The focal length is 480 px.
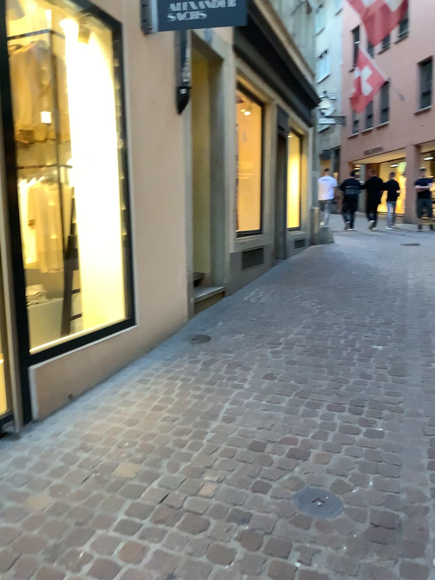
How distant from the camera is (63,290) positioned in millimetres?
3842

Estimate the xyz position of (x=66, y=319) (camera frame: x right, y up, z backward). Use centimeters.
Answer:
(-121, -29, -388)

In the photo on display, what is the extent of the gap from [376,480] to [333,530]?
1.32 feet

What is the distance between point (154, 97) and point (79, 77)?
674 mm

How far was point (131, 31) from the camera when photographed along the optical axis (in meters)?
3.77

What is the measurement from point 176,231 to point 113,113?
1311mm

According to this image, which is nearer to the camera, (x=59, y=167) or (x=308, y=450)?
(x=308, y=450)

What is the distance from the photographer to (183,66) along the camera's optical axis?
4.37 meters

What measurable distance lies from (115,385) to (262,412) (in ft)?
3.44

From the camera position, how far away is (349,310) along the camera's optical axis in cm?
499

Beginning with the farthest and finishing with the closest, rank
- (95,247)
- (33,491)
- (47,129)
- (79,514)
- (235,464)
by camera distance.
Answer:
(47,129) → (95,247) → (235,464) → (33,491) → (79,514)

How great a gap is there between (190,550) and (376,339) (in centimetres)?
278

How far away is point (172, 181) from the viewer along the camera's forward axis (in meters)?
4.34

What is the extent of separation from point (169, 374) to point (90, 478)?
1348 millimetres

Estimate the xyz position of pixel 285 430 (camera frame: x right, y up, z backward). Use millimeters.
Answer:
(365, -779, -2559)

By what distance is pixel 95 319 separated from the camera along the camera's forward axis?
3.82 metres

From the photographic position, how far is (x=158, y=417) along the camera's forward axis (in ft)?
9.07

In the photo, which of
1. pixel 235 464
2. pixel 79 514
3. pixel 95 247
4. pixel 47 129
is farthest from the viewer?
pixel 47 129

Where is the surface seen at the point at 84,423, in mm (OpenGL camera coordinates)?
(-738, -779, -2684)

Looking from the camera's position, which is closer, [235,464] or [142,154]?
[235,464]

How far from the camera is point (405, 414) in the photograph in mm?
2697

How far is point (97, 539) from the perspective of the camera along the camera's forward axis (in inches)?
69.2

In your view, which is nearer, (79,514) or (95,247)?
(79,514)
